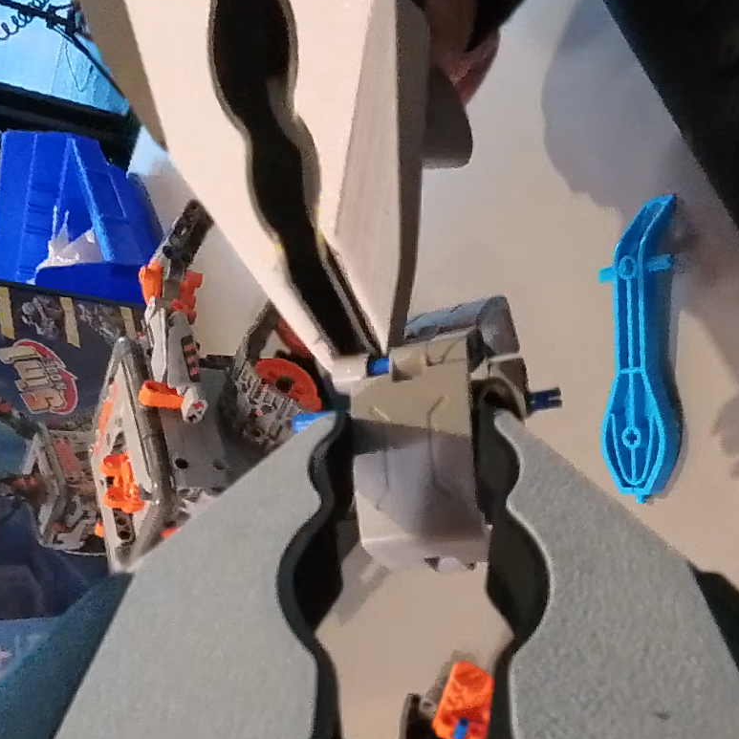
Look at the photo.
The worktop @ (554, 135) or the grey brick assembly @ (421, 472): which one is nearer the camera?
Closer: the grey brick assembly
Which is further into the scene, pixel (468, 588) or pixel (28, 448)?
Pixel (28, 448), I'd say.
What depth does the camera see pixel (108, 136) at (centimeters)?
Pixel (108, 136) sits about 296.9 cm away.
Given 50 cm, is pixel (136, 507) nearer the camera than that? Answer yes or no.
Yes.
For my depth test, please say which of pixel (371, 248) and pixel (1, 524) is the farther object.
Pixel (1, 524) is more distant.
